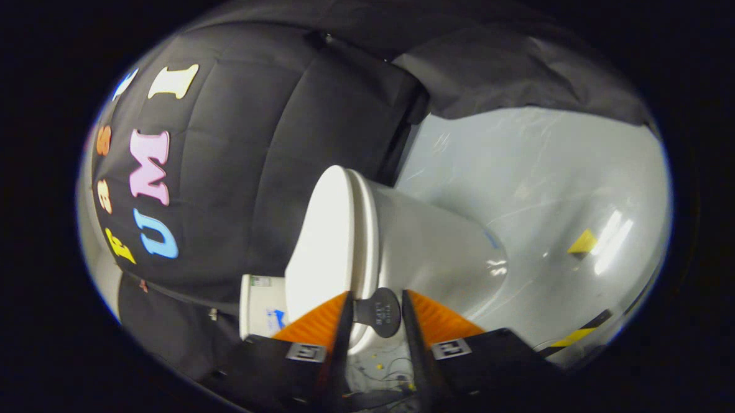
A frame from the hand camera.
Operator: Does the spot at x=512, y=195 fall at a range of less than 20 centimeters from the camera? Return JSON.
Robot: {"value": false}
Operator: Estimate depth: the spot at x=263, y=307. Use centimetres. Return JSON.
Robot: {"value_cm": 44.8}
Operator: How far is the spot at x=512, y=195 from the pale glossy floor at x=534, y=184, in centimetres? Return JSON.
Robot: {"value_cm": 7.4}
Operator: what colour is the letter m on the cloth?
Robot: the letter m is pink.
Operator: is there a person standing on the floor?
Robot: no, nobody's there
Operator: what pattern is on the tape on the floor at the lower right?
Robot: black and yellow stripes
